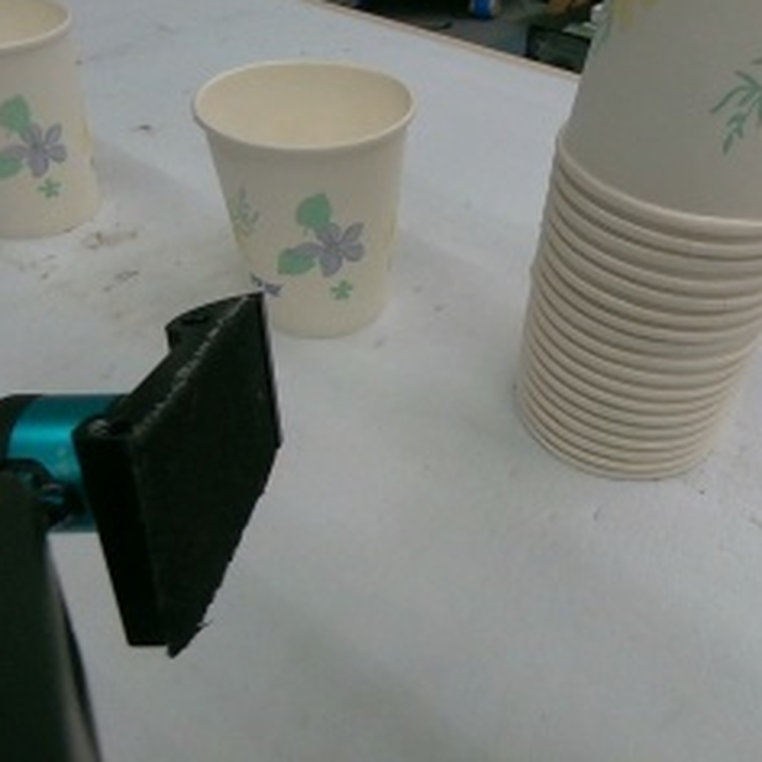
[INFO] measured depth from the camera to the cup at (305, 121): 26 centimetres
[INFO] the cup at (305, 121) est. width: 6 centimetres
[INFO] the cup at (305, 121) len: 10 centimetres
